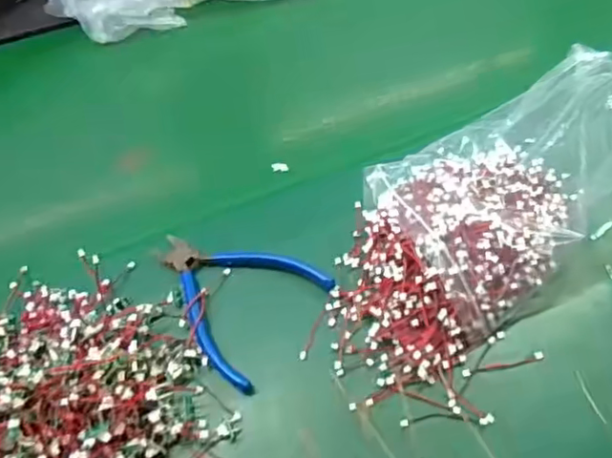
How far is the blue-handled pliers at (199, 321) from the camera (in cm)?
42.9
